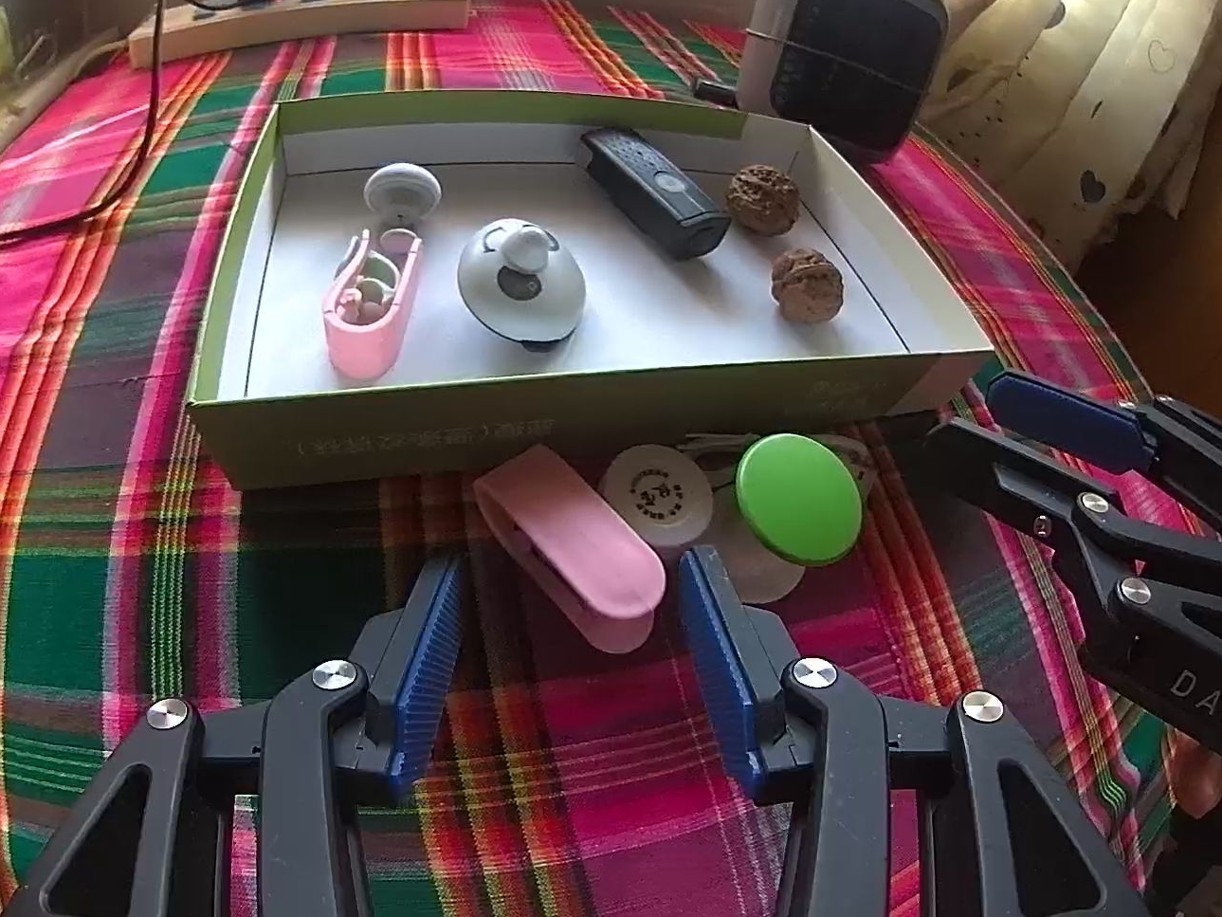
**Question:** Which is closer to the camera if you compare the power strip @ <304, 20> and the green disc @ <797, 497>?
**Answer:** The green disc.

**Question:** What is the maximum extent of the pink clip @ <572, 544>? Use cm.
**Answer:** 4.7 cm.

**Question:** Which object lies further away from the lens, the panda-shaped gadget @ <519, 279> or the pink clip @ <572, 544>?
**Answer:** The panda-shaped gadget.

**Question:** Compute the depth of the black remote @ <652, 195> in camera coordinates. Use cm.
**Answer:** 19.5 cm.

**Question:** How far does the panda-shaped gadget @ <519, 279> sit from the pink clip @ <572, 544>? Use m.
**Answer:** 0.079 m.

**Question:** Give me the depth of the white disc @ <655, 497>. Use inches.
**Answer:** 5.1 in.

